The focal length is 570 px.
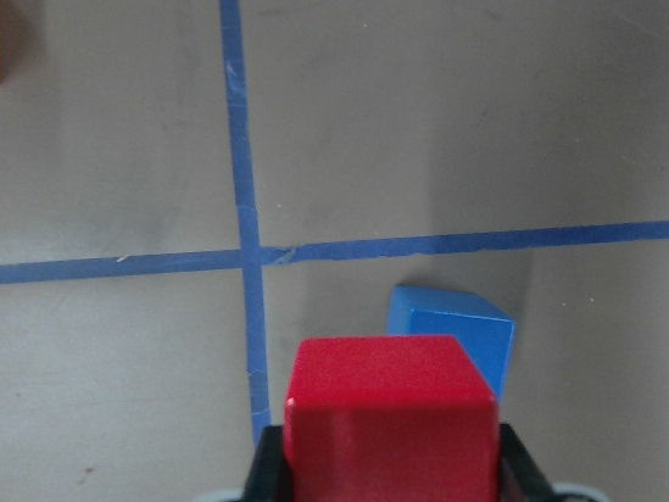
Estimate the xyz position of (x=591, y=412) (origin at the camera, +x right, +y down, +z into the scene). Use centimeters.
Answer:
(14.5, 9.1, 31.6)

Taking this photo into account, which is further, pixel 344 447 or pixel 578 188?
pixel 578 188

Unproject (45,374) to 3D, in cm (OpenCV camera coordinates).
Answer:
(-15.0, 6.4, 29.6)

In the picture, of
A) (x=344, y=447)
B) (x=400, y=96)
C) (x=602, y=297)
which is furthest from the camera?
(x=602, y=297)

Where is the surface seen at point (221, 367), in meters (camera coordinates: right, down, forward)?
(-0.060, 0.062, 0.301)

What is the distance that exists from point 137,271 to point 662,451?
31.0 cm

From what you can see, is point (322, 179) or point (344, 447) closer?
point (344, 447)

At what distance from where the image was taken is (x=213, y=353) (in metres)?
0.30

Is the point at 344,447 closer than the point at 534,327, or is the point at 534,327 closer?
the point at 344,447

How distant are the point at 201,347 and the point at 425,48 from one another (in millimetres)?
192

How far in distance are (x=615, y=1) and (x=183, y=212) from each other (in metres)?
0.24

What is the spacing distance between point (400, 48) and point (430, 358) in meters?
0.18

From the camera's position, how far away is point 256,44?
278mm

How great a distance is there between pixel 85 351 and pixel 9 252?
0.205 ft

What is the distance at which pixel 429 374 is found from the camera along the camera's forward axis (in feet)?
0.48

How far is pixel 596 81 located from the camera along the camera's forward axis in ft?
0.95

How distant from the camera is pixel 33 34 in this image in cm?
27.2

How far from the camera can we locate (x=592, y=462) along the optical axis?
321mm

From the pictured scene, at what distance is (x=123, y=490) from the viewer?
30.7 centimetres

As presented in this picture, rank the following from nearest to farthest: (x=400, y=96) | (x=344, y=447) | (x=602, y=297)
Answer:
1. (x=344, y=447)
2. (x=400, y=96)
3. (x=602, y=297)

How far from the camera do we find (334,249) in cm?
29.5

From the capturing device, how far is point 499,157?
11.53 inches

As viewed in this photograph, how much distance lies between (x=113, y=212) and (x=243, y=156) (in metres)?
0.07
